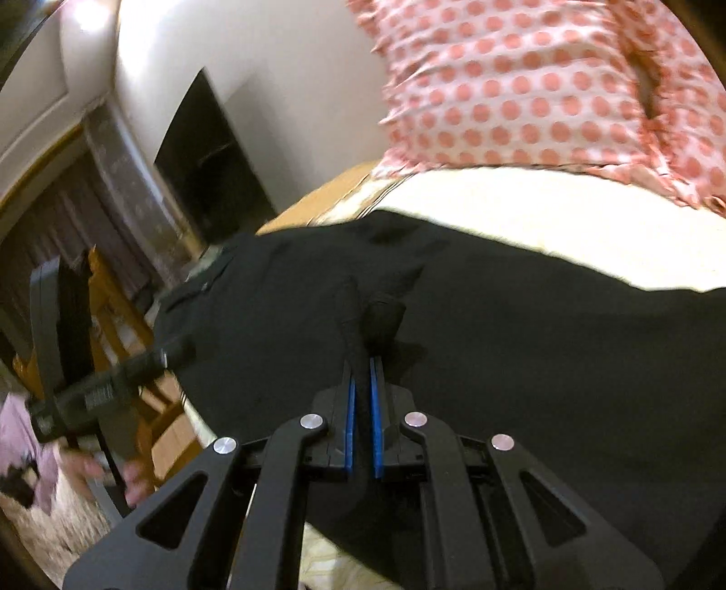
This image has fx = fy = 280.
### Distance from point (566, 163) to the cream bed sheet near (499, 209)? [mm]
150 mm

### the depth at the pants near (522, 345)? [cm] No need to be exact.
13 cm

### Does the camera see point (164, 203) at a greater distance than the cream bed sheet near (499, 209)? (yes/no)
yes

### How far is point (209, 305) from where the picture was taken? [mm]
299 mm

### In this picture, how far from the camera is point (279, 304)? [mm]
248 mm

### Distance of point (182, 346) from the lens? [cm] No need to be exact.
13 cm

